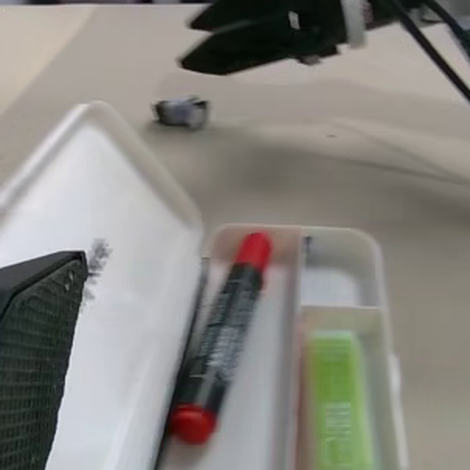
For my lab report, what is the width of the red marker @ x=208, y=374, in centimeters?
My estimate is 1.7 centimeters.
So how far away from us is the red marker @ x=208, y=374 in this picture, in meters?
Around 0.234 meters.
